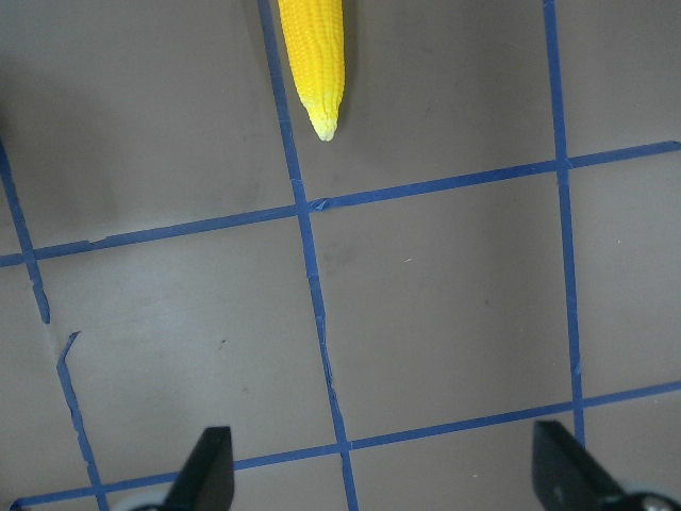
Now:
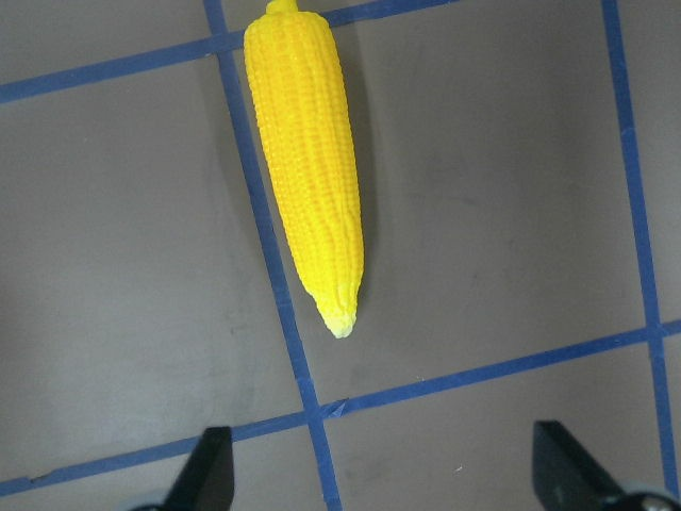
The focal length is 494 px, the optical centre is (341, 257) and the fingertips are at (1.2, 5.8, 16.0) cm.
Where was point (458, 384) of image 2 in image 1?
[411, 193]
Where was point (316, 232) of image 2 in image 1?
[310, 49]
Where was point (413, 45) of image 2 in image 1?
out of view
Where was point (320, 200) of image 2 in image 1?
[314, 24]
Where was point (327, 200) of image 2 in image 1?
[319, 25]
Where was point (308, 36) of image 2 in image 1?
out of view
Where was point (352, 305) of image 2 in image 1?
[334, 113]
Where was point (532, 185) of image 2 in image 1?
[474, 41]
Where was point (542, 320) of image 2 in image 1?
[476, 147]
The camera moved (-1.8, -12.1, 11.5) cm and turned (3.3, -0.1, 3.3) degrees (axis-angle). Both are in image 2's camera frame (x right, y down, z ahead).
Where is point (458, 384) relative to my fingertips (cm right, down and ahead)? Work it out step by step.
Same point in image 1: (411, 193)
Lens distortion: small
Without the rotation = (411, 193) rotated by (-3.3, 0.1, -3.3) degrees = (408, 218)
Parallax in y = 218 - 384 = -166 px
Pixels from centre = 218 - 257 = -39 px
Depth = (focal length · move down - pixels from centre · move ahead) / parallax = (494 · (-12.1) - (-39) · 11.5) / (-166) = (-5977.4 - (-448.5)) / (-166) = -5528.9 / (-166) = 33.3 cm
Right of the camera = (x - centre x) · depth / focal length = (458 - 341) · 33.3 / 494 = 7.9 cm
Down from the camera = (y - centre y) · depth / focal length = (384 - 257) · 33.3 / 494 = 8.6 cm
From the fingertips = (right, down, depth) - fingertips = (7.9, 8.6, 33.3) - (1.2, 5.8, 16.0) = (6.7, 2.8, 17.3) cm
Would the fingertips close on that exact spot? no
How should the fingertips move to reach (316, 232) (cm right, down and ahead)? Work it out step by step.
Same point in image 1: (310, 49)
Lens distortion: small
Without the rotation = (310, 49) rotated by (-3.3, 0.1, -3.3) degrees = (301, 84)
Parallax in y = 84 - 232 = -148 px
Pixels from centre = 84 - 257 = -173 px
Depth = (focal length · move down - pixels from centre · move ahead) / parallax = (494 · (-12.1) - (-173) · 11.5) / (-148) = (-5977.4 - (-1989.5)) / (-148) = -3987.9 / (-148) = 26.9 cm
Right of the camera = (x - centre x) · depth / focal length = (316 - 341) · 26.9 / 494 = -1.4 cm
Down from the camera = (y - centre y) · depth / focal length = (232 - 257) · 26.9 / 494 = -1.4 cm
From the fingertips = (right, down, depth) - fingertips = (-1.4, -1.4, 26.9) - (1.2, 5.8, 16.0) = (-2.6, -7.2, 10.9) cm
Would the fingertips close on that exact spot? no
